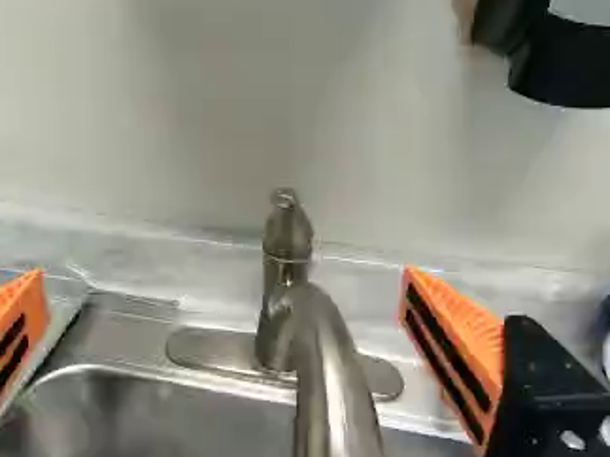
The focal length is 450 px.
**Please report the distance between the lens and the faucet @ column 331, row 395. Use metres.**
0.271 meters

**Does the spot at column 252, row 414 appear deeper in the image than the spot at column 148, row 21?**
yes

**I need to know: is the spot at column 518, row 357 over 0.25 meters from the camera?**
no

